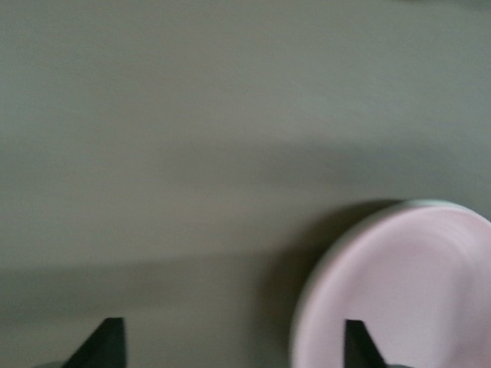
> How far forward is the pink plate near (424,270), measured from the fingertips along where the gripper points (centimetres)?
Approx. 12.8 cm.
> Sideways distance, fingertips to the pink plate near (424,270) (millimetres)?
Right 137 mm.
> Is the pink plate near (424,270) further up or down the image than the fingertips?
Up.
